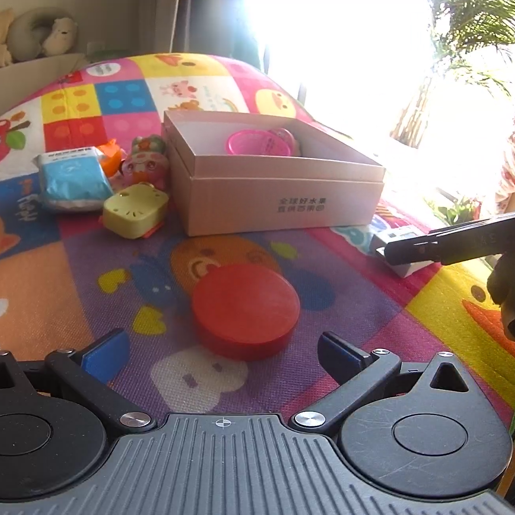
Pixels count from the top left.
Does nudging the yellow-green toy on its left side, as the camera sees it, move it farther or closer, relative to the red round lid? Closer
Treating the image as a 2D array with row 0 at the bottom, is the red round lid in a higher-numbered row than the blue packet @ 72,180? No
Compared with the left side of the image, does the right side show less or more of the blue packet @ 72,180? Less
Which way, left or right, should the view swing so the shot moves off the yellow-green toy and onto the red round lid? Right
